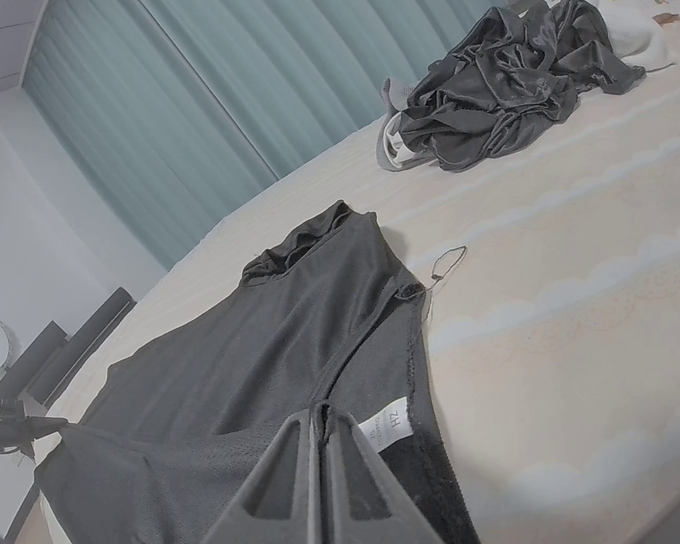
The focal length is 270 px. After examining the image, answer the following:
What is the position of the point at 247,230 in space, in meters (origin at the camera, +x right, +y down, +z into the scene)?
(-0.250, -0.114, 0.715)

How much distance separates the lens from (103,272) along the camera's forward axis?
6.218 feet

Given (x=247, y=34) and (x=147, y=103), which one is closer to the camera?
(x=247, y=34)

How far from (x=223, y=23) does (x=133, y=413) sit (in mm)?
1848

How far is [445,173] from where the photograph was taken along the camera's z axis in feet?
0.936

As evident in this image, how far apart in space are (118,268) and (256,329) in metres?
2.600

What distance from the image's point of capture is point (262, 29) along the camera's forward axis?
1.149 metres

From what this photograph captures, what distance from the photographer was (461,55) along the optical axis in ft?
0.961

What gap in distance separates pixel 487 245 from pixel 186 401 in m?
0.270

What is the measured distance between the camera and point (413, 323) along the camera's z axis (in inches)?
5.99

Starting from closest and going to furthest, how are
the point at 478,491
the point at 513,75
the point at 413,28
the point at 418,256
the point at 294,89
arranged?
the point at 478,491 < the point at 418,256 < the point at 513,75 < the point at 413,28 < the point at 294,89

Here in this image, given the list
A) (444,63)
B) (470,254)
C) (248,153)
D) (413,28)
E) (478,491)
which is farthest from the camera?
(248,153)

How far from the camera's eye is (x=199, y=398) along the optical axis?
0.666ft

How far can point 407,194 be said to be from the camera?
0.979 feet

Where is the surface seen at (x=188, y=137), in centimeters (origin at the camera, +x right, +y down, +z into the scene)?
(-101.6, -92.2, 158.7)

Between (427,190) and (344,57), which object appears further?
(344,57)

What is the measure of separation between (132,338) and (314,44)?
154.8cm

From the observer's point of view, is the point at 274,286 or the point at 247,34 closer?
the point at 274,286

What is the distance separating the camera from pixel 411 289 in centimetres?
16.8

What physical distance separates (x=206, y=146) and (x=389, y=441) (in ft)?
6.537

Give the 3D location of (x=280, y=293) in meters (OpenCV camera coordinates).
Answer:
(-0.058, 0.021, 0.266)

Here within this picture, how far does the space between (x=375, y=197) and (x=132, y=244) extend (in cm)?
266.2

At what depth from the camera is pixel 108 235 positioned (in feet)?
6.368
